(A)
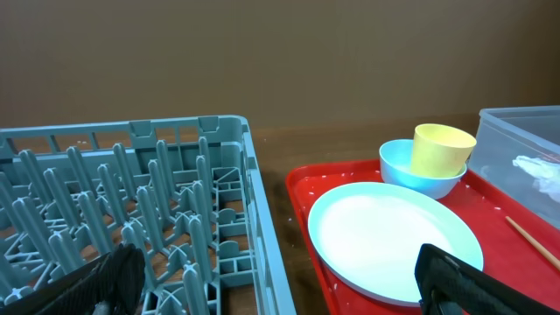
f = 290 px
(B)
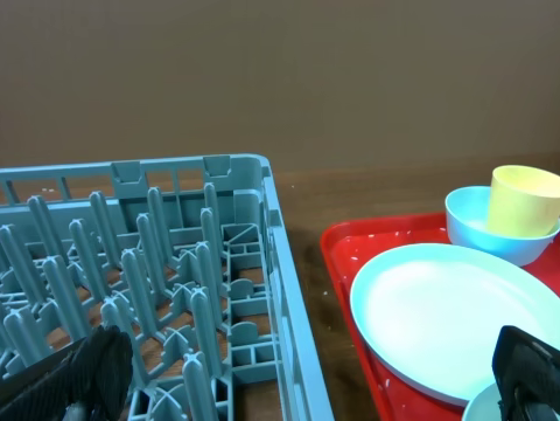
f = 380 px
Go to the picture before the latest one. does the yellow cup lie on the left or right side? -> Right.
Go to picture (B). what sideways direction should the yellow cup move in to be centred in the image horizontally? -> Left.
